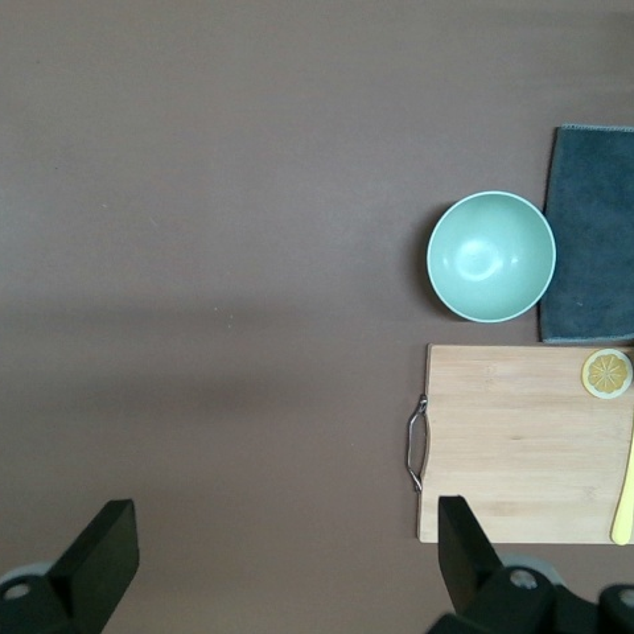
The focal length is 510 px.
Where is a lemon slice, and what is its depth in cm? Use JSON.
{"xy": [608, 370], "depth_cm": 57.7}
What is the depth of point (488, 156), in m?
0.558
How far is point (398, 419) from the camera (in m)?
0.590
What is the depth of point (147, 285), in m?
0.563
